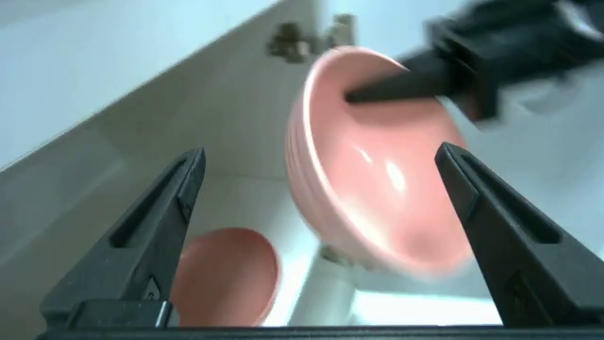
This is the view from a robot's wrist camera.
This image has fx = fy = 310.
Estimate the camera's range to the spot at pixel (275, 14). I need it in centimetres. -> Its depth is about 37.3 centimetres.
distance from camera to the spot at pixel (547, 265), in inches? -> Close to 2.8 inches.
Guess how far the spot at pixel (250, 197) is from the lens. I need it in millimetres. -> The depth is 542 millimetres.
